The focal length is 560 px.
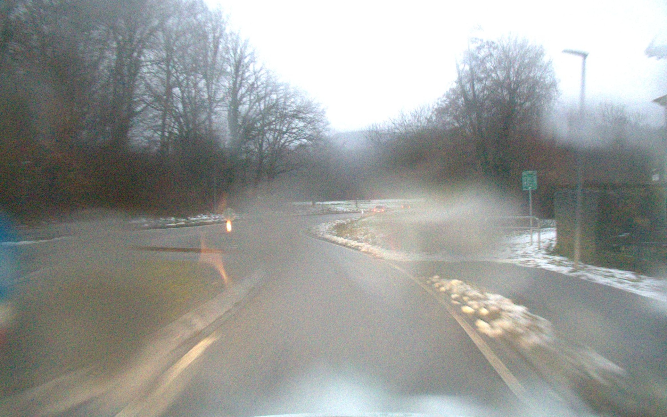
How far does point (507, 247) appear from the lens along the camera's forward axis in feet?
67.9

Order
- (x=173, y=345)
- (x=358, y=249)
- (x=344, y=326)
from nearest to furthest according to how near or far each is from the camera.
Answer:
(x=173, y=345) < (x=344, y=326) < (x=358, y=249)

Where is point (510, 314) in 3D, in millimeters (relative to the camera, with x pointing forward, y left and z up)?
(7845, -2398, -1457)

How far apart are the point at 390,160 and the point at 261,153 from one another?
1981 centimetres

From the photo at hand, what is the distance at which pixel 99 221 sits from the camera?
35778mm

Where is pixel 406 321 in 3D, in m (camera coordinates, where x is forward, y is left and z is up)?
(7.83, -0.95, -1.55)

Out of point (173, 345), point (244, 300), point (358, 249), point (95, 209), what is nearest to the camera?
point (173, 345)

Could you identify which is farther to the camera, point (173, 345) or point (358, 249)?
point (358, 249)

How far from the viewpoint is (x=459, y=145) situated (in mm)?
42729

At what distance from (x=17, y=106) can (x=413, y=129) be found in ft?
98.4

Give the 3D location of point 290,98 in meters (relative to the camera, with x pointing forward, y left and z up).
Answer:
(72.66, 6.32, 13.20)

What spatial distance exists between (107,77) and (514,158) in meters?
27.8

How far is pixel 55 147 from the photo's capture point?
30.7 meters

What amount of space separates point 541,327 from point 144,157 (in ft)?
152

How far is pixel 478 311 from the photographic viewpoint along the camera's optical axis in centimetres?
873

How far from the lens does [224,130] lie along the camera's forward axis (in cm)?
7456

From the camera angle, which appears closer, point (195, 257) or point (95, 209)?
point (195, 257)

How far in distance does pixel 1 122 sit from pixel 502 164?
28.9 metres

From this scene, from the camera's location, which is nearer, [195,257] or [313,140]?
[195,257]

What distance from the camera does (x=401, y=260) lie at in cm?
1807

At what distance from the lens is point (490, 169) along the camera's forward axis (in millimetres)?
35567

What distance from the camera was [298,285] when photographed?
11.2 m

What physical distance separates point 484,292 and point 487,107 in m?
26.3
